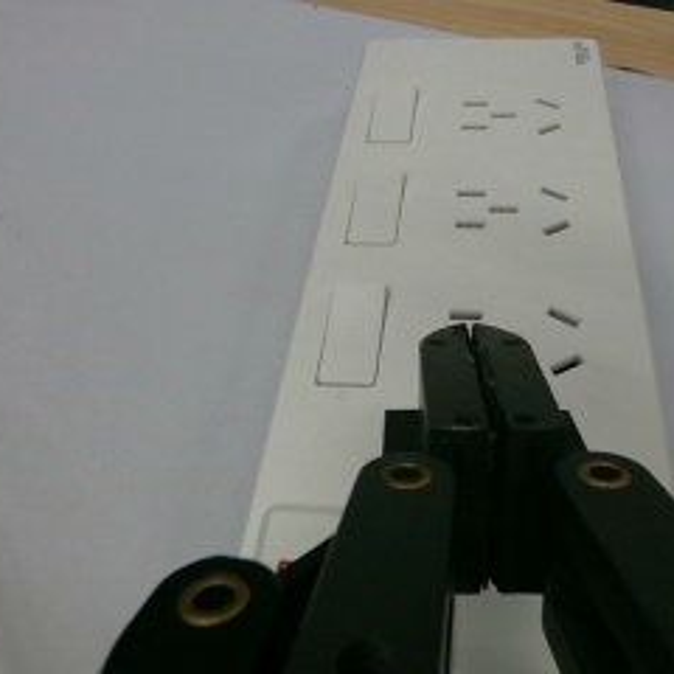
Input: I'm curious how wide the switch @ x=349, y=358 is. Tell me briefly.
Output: Around 0.5 inches across.
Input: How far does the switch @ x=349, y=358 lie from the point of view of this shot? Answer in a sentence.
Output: The depth is 5.6 inches.
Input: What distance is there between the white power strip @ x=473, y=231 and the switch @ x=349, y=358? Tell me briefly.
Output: Roughly 2.0 inches.
